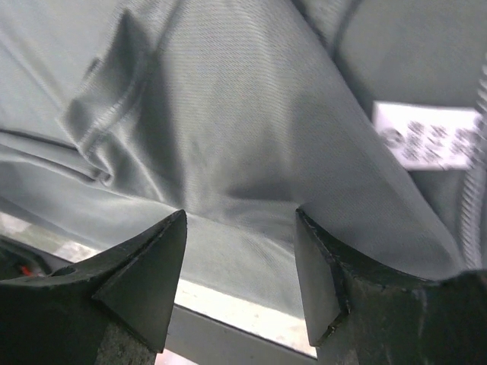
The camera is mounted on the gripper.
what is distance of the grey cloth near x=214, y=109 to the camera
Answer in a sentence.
It's 136 mm away.
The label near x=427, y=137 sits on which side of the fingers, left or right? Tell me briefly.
The label near x=427, y=137? right.
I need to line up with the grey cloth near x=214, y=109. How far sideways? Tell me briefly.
11 mm to the left, more or less.
